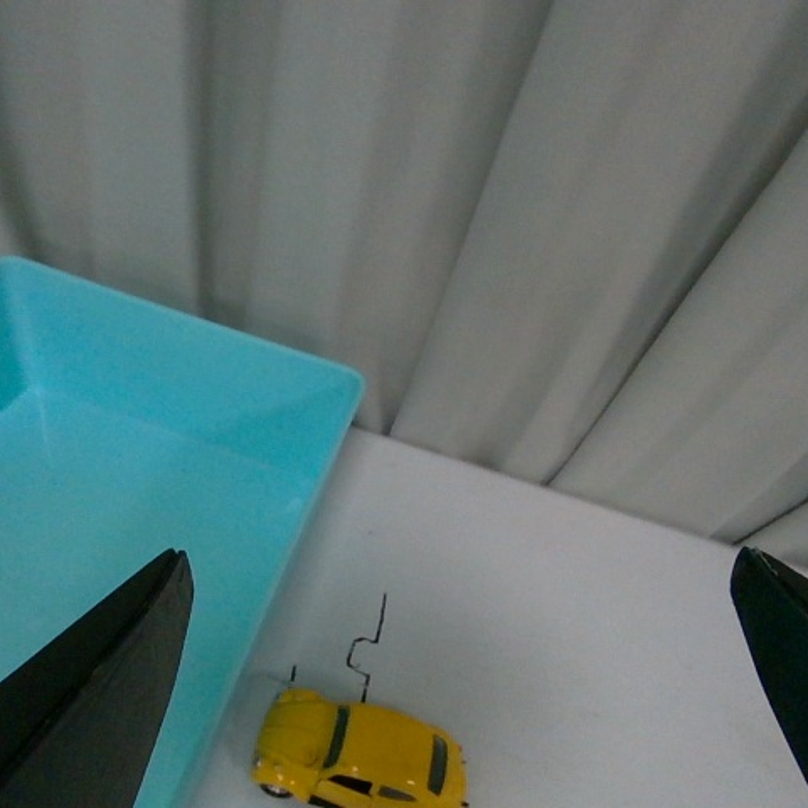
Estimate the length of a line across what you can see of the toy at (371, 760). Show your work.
Real size ≈ 10.3 cm
Edges: (260, 735), (465, 782)
Size in pixels = √((465 - 260)² + (782 - 735)²) = 210 px
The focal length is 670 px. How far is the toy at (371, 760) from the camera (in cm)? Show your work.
Depth = focal length × real size / size in pixels = 670 × 10.3 / 210 = 32.9 cm
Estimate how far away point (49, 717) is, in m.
0.066
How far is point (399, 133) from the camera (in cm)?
33.6
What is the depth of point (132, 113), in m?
0.353
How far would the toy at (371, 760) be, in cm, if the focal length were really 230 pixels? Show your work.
Depth = focal length × real size / size in pixels = 230 × 10.3 / 210 = 11.3 cm
